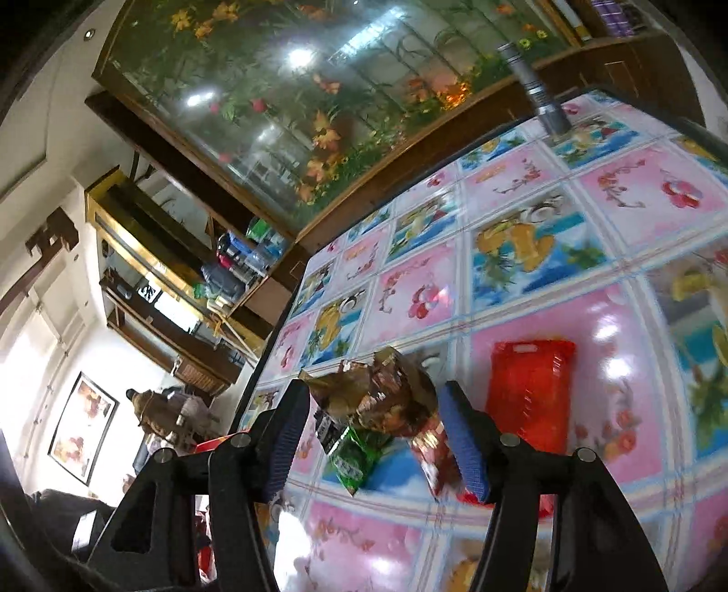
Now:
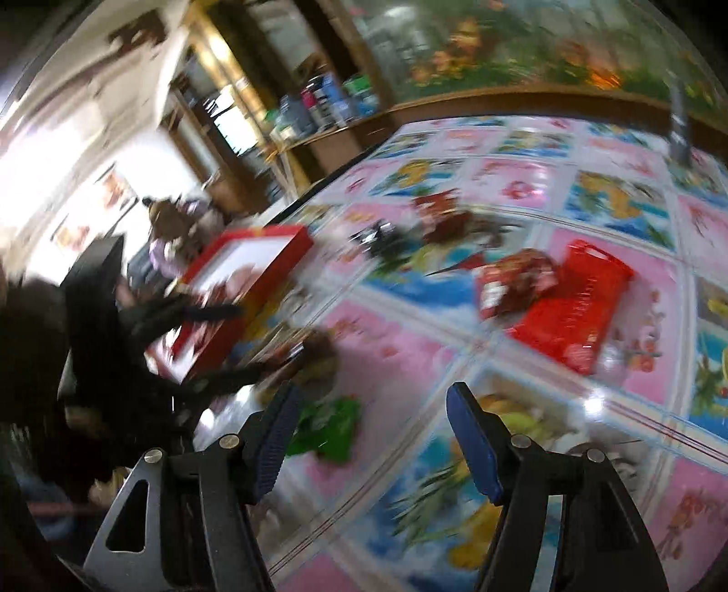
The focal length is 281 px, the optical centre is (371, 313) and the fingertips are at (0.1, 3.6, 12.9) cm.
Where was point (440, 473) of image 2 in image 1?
out of view
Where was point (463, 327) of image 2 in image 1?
[419, 503]
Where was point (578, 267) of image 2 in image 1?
[508, 382]
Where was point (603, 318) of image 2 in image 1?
[555, 433]
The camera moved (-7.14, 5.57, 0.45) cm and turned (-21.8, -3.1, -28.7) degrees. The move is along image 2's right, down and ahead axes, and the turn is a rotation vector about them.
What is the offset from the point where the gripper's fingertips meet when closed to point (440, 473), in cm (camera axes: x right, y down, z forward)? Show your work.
Same point in image 1: out of view, so can't triangulate
Estimated depth ≈ 13.0 cm
Right of the camera ≈ 3.7 cm
Down from the camera ≈ 8.6 cm
From the fingertips = (right, down, depth) − fingertips = (3.7, 8.6, 13.0) − (0.1, 3.6, 12.9) = (3.6, 5.0, 0.1) cm
Between the fingers? no
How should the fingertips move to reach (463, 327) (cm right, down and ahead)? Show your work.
Same point in image 1: (419, 503)
Lens distortion: too large to triangulate
Estimated depth ≈ 18.6 cm
Right of the camera ≈ 6.4 cm
Down from the camera ≈ 1.0 cm
From the fingertips = (right, down, depth) − fingertips = (6.4, 1.0, 18.6) − (0.1, 3.6, 12.9) = (6.3, -2.6, 5.7) cm
Between the fingers? no
